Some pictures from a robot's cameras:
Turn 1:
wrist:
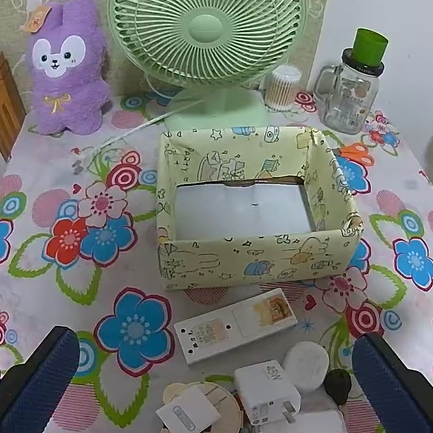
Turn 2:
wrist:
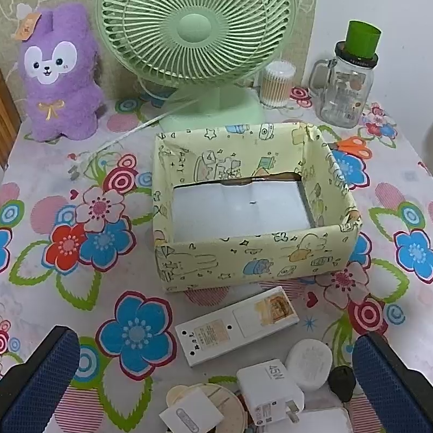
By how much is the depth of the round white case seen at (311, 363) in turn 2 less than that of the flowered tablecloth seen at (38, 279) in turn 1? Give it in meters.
0.057

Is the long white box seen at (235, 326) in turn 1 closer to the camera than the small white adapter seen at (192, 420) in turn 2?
no

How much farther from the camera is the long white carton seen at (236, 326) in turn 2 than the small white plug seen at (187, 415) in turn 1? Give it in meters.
0.064

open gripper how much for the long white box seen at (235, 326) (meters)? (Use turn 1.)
0.044

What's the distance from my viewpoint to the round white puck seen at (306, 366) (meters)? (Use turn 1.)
0.305

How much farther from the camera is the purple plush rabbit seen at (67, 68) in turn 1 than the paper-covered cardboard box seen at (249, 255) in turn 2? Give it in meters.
0.114

